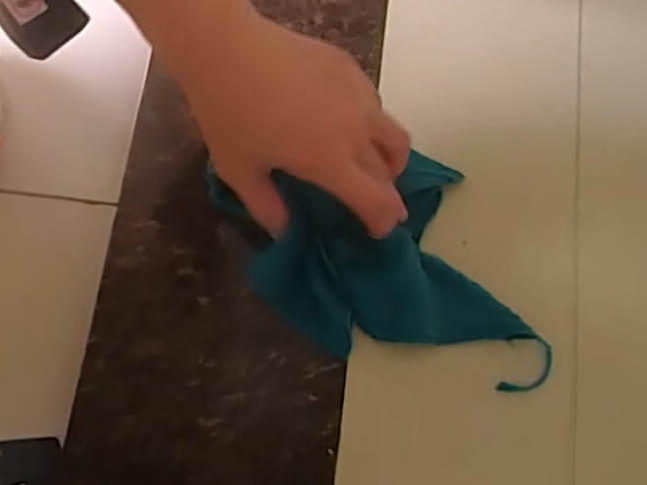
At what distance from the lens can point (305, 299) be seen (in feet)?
1.351

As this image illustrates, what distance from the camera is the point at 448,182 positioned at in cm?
42.3

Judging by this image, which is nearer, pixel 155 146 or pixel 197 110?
pixel 197 110

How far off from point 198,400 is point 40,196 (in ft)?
0.602

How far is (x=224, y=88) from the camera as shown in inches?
13.34

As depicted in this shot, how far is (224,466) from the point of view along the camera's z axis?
0.393 meters

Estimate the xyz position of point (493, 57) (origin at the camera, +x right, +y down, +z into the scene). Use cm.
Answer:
(11.7, -12.8, 46.7)

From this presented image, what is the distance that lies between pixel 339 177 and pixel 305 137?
2.8cm

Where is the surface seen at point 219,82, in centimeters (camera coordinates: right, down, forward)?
(-5.2, -8.0, 33.8)

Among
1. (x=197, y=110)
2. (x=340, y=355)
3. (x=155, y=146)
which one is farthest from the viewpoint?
(x=155, y=146)

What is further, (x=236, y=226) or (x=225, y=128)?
(x=236, y=226)

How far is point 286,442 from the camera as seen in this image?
397 mm

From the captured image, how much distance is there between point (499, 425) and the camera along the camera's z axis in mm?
392

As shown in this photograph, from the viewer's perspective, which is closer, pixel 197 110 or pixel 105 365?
pixel 197 110

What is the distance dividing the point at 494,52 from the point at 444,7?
0.161ft

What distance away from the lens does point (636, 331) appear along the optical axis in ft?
1.327

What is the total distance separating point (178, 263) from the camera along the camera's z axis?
0.428 meters

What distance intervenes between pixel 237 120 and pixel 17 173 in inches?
8.08

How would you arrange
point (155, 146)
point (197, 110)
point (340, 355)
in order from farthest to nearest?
1. point (155, 146)
2. point (340, 355)
3. point (197, 110)

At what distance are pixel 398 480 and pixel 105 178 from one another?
0.276 m

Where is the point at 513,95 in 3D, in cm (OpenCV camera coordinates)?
(12.9, -10.0, 45.9)

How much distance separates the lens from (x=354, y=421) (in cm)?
39.6

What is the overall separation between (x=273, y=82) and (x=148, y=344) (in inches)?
7.20
